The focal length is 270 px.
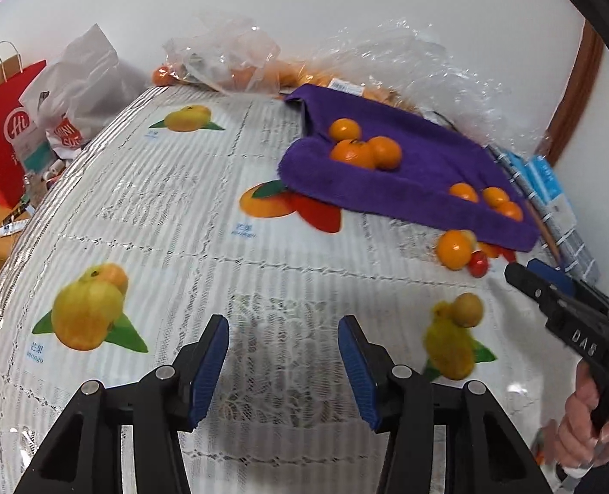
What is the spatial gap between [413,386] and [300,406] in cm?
7.3

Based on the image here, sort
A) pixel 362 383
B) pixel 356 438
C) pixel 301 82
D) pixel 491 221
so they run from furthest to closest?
1. pixel 301 82
2. pixel 491 221
3. pixel 356 438
4. pixel 362 383

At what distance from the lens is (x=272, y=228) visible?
191 mm

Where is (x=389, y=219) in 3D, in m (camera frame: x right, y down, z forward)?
(0.077, -0.024, 0.229)

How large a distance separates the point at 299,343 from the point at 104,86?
50.2 cm

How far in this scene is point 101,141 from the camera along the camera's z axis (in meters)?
0.22

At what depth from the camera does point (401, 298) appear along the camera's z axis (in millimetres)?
178

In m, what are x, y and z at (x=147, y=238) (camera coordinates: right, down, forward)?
(-0.108, -0.006, 0.160)

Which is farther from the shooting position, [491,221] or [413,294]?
[491,221]

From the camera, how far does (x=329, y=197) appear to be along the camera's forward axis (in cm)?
21.2

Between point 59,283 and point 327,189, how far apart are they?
0.703 ft

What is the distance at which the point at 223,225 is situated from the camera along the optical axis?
0.598 feet

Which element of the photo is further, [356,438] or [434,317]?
[434,317]

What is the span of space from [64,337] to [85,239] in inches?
3.06

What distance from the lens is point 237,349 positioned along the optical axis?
0.431 feet

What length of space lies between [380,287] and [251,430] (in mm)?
124

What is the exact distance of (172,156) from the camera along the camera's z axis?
8.70 inches

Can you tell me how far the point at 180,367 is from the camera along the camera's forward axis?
74 millimetres

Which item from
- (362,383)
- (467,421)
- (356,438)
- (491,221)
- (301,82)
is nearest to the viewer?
(467,421)

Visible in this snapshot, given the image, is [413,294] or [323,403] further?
[413,294]

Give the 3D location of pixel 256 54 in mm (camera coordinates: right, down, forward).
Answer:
(-61, -268, 293)

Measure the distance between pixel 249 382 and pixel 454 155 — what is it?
42.0 centimetres

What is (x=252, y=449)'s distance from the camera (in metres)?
0.10
